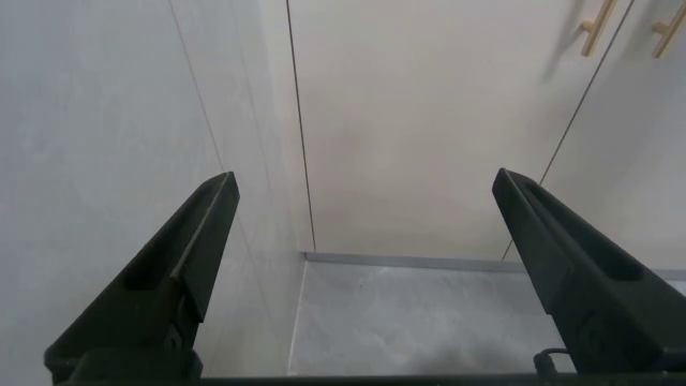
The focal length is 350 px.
### depth from camera for the point at <370, 134>
Answer in millimetres.
~625 millimetres.

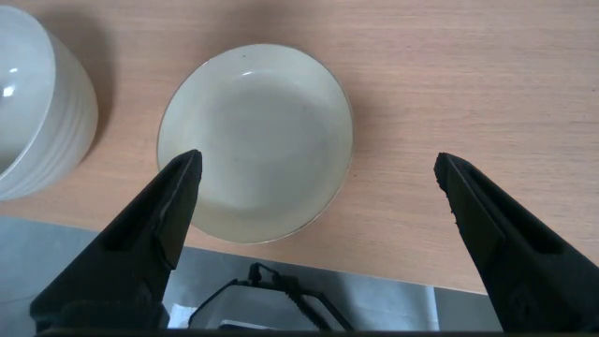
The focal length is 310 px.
### depth from camera for the point at <580, 230>
Answer in millimetres.
~208 millimetres.

